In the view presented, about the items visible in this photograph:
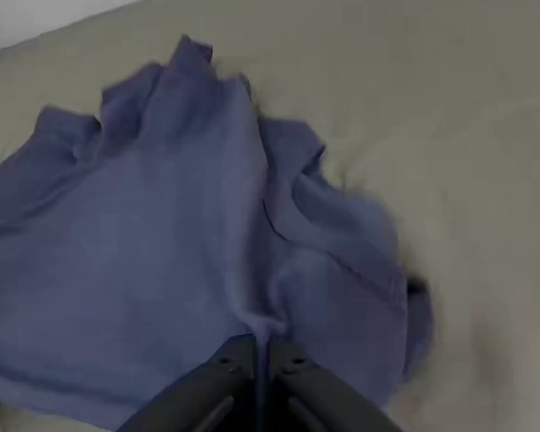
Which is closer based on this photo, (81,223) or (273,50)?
(81,223)

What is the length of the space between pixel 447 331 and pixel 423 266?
0.04 metres

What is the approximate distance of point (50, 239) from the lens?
268 mm

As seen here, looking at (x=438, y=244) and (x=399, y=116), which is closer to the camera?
(x=438, y=244)

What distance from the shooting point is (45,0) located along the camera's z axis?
37.35 inches

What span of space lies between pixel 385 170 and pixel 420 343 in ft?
0.45

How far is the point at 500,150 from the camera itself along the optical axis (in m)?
0.25

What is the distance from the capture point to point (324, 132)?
30.9 cm

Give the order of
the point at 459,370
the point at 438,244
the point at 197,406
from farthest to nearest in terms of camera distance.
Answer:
the point at 438,244, the point at 459,370, the point at 197,406

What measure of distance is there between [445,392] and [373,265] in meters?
0.08

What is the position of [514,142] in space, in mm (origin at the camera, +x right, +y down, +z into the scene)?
(204, -57, 254)

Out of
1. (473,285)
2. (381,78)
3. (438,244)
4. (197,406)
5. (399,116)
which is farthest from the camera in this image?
(381,78)

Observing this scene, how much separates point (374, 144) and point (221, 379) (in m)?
0.25

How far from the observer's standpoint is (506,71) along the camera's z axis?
0.31 metres

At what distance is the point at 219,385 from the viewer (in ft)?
0.28

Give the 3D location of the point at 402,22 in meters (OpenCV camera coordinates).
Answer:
(0.183, -0.260, 0.426)

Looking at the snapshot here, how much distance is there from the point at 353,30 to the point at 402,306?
38.7 cm

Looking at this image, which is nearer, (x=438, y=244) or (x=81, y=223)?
(x=438, y=244)

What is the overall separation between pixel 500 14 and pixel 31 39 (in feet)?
4.54

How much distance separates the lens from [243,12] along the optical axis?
0.58 metres

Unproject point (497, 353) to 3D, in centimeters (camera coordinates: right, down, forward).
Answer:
(12.7, 8.0, 17.0)

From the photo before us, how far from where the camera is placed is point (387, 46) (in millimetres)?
388

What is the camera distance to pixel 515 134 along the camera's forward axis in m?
0.26
